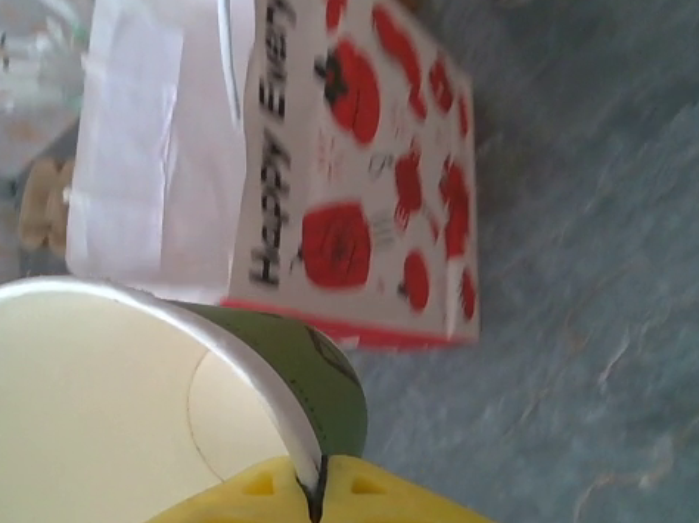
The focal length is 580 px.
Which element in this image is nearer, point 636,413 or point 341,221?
point 341,221

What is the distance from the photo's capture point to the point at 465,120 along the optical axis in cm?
44.5

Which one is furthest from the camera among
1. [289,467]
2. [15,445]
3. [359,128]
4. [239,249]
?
[359,128]

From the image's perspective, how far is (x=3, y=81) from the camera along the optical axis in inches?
20.75

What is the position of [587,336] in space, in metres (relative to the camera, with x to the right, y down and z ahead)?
(0.158, 0.050, 0.390)

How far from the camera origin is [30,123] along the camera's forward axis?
2.869 feet

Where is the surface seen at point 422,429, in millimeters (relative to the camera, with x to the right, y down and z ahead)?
(56, 130, 446)

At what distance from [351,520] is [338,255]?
0.705 ft

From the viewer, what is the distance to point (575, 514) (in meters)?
0.376

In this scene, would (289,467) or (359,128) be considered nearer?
(289,467)

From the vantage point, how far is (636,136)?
394mm

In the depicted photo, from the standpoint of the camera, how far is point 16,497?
11.7 cm

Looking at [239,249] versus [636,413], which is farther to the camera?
[636,413]

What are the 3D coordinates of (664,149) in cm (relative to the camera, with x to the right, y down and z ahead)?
(20.4, -7.3, 38.3)

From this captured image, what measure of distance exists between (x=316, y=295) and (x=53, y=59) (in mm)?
380

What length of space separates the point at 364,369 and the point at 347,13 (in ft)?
0.928

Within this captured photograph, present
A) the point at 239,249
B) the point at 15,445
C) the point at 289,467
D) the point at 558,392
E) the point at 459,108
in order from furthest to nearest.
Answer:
the point at 459,108 → the point at 558,392 → the point at 239,249 → the point at 15,445 → the point at 289,467

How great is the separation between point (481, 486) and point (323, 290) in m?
0.232

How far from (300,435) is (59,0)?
58.6 centimetres

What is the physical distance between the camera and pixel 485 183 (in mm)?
451

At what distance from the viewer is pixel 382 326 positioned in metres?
0.312

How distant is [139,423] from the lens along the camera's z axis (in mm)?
144

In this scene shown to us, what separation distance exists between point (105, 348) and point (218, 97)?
0.263 meters
